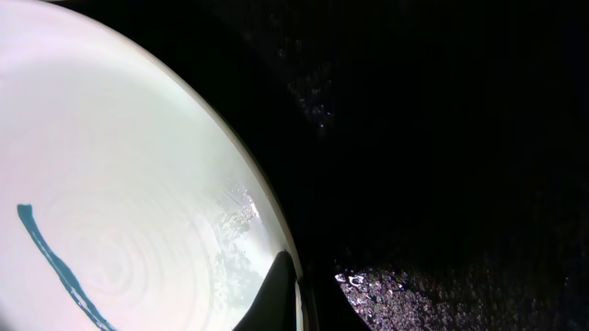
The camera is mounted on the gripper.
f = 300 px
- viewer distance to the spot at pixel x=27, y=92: 11.1 centimetres
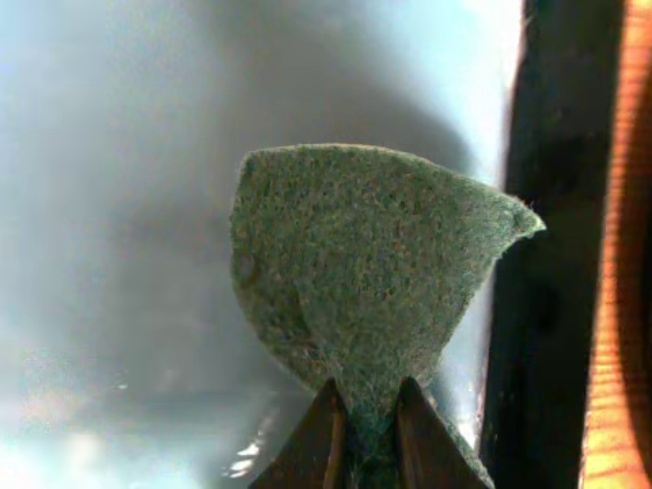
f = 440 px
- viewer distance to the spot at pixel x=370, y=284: 8.8 centimetres
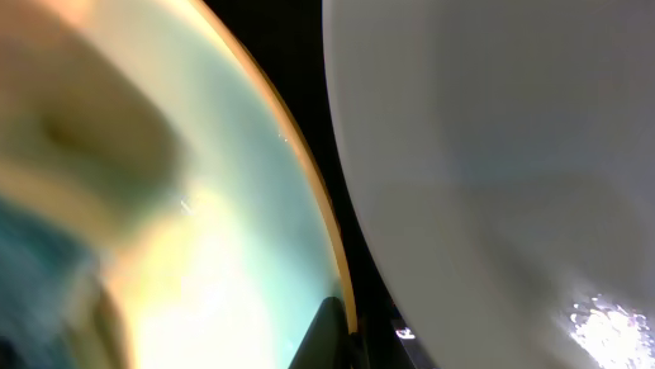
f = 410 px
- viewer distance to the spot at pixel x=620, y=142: 7.3 centimetres
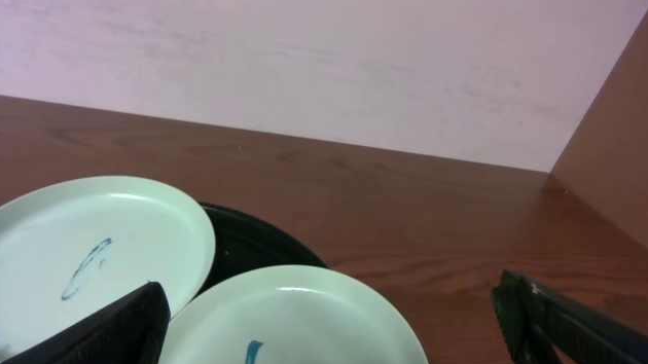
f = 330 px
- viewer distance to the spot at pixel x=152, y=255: 29.3 centimetres
